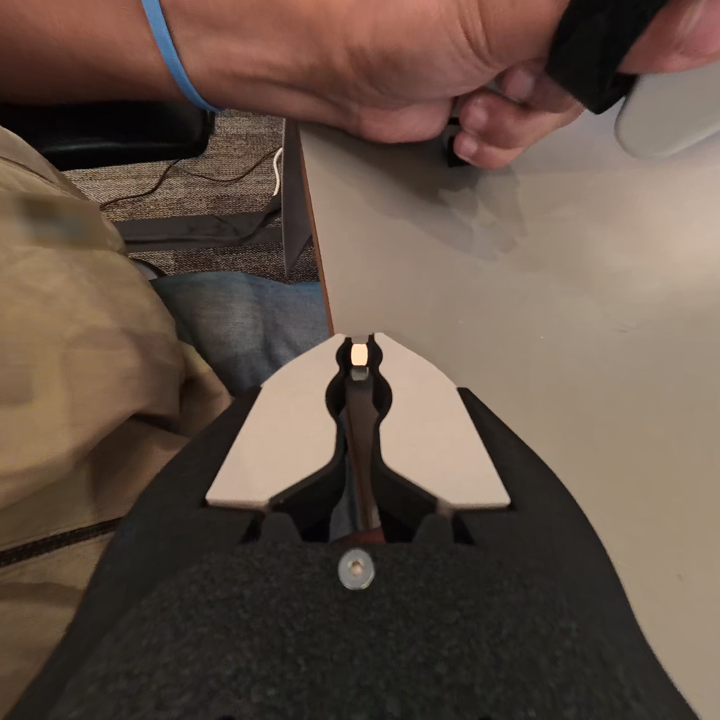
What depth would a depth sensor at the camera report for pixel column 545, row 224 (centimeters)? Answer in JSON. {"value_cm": 17.9}
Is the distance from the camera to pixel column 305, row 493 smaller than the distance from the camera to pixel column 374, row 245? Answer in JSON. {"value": true}
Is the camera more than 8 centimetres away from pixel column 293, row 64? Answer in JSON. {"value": true}
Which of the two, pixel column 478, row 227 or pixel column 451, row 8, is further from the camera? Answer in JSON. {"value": "pixel column 478, row 227"}
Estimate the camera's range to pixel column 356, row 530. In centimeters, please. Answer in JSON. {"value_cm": 13.7}
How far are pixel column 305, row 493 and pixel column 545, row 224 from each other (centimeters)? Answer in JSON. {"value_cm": 20.0}
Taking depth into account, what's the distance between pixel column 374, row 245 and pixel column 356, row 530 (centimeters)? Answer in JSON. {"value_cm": 14.1}
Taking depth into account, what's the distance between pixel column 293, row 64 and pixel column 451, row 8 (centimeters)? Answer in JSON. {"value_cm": 7.2}
